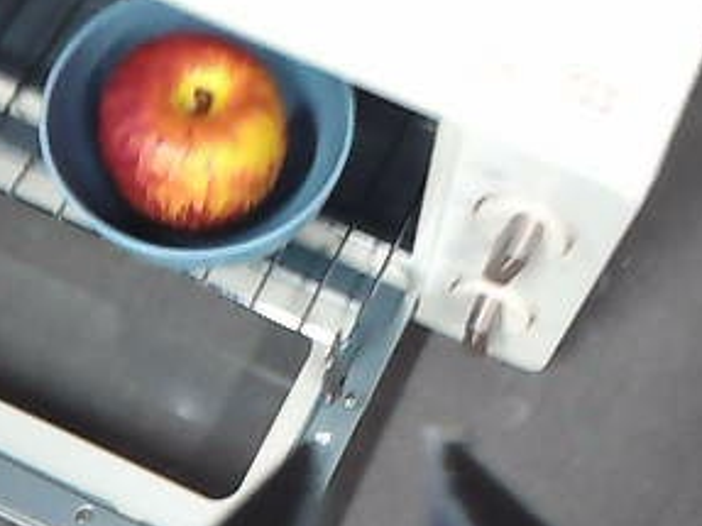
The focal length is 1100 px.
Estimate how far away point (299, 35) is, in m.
0.36
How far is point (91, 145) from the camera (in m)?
0.44
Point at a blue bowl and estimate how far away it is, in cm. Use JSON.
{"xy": [319, 101], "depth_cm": 45.5}
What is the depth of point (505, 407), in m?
0.54
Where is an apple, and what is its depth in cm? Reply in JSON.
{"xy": [194, 125], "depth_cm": 41.1}
